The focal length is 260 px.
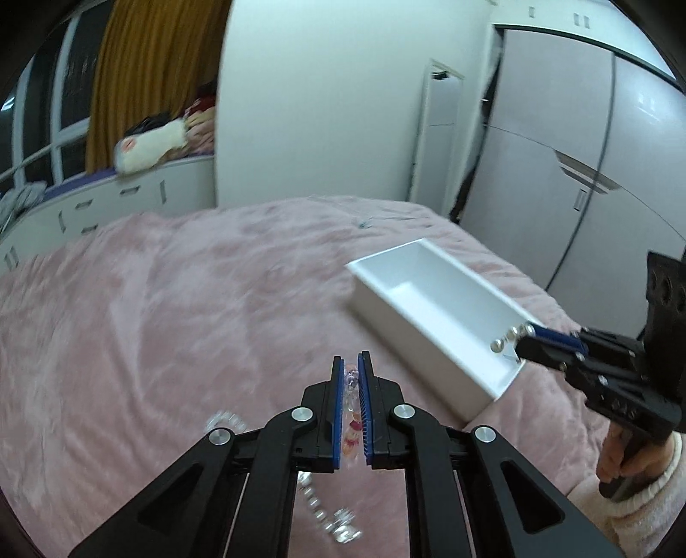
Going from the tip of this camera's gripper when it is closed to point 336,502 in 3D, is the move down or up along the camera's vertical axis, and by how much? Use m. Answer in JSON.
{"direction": "down", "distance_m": 0.182}

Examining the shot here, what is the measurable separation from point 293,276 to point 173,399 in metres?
0.315

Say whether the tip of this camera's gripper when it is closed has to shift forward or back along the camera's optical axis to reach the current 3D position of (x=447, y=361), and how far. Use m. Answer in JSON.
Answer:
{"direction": "forward", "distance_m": 0.173}

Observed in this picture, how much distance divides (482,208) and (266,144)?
1.554 metres

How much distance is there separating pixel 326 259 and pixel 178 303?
31.4cm

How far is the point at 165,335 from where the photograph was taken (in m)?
0.312

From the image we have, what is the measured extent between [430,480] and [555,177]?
73.29 inches

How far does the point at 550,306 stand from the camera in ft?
1.574

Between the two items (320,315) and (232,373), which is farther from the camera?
(320,315)

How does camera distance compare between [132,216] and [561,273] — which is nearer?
[132,216]

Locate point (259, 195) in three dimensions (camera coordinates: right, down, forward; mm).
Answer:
(-427, -500, 1197)

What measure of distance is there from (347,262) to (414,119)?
1.361 meters

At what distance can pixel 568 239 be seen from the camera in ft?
3.822

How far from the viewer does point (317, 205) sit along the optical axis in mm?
765

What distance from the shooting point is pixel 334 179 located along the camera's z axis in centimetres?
137.0

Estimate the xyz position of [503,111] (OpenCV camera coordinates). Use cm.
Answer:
(112.8, -131.4, 127.2)

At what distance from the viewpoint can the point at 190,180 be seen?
1.200m

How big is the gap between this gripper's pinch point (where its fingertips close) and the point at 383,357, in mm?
266

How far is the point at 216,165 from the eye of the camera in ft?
3.261

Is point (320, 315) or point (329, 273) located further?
point (329, 273)

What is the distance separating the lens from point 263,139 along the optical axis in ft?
3.378

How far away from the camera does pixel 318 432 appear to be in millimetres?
74

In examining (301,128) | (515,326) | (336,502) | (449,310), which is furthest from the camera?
(301,128)

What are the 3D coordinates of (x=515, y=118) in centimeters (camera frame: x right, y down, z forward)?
(117.6, -122.2, 121.7)

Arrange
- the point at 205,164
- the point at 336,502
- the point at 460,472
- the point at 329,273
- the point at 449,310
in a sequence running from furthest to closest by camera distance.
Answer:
the point at 205,164 → the point at 329,273 → the point at 449,310 → the point at 336,502 → the point at 460,472

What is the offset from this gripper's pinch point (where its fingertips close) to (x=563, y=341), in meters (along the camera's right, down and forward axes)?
(0.157, -0.002, 0.008)

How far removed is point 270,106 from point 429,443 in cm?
130.6
